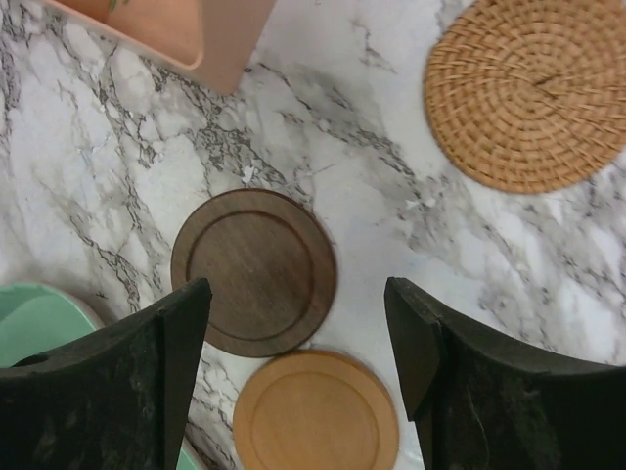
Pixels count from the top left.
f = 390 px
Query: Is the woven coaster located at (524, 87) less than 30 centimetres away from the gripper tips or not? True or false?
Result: true
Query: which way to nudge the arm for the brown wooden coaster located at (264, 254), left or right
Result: left
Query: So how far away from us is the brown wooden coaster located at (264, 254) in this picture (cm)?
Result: 20.3 centimetres
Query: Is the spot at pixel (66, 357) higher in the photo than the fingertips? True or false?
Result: false
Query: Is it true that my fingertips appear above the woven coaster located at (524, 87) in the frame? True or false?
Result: false
